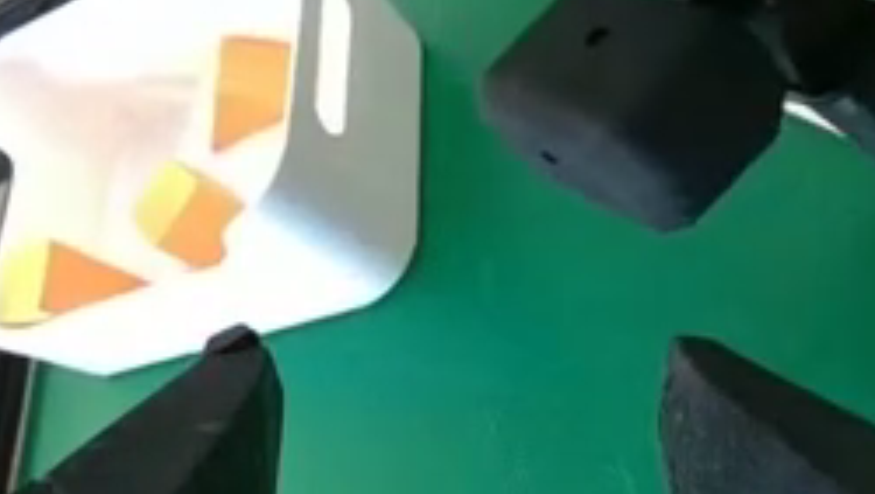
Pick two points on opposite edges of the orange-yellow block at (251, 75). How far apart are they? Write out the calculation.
Actual size: about 4.2 cm
Edges: (248, 136), (254, 38)
Size in the image = sqrt((254 - 248)^2 + (136 - 38)^2) = 98 px
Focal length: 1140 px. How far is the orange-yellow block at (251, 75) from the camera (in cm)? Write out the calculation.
Depth = focal length * actual size / size in the image = 1140 * 4.2 / 98 = 48.9 cm
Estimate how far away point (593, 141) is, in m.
0.22
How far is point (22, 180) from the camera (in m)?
0.51
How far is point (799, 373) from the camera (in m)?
0.30
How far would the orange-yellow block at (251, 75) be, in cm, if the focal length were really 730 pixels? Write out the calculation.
Depth = focal length * actual size / size in the image = 730 * 4.2 / 98 = 31.3 cm
